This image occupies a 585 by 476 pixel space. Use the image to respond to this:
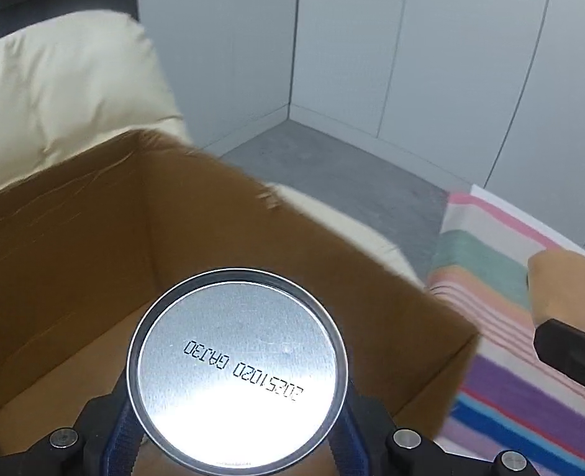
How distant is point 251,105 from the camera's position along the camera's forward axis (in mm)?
1425

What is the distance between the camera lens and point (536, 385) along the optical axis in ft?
1.166

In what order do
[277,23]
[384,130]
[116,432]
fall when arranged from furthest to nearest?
[384,130] → [277,23] → [116,432]

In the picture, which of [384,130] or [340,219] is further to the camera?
[384,130]

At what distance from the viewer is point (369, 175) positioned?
1436 mm

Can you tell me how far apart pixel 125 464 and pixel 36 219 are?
0.253 m

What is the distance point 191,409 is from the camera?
8.0 cm

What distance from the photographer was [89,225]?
0.302 metres

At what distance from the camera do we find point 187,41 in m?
1.002

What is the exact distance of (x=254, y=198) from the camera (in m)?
0.251

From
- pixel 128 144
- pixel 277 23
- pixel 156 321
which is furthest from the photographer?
pixel 277 23

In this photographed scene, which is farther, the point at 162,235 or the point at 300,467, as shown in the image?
the point at 162,235

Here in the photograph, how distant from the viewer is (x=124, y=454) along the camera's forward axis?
0.072 m

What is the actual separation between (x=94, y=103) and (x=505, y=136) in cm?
127.6

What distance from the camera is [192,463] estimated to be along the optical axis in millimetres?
72

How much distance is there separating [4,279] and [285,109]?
1.541 metres

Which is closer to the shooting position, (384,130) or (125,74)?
(125,74)

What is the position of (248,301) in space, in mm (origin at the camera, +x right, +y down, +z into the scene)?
(-12, 17, 99)

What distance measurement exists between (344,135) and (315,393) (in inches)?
62.28

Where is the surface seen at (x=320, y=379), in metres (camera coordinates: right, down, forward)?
(0.008, 0.034, 0.090)

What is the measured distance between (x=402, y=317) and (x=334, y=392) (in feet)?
0.466

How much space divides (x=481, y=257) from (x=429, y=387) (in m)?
0.337

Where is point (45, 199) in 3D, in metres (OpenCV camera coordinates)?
(-0.190, -0.033, 0.251)
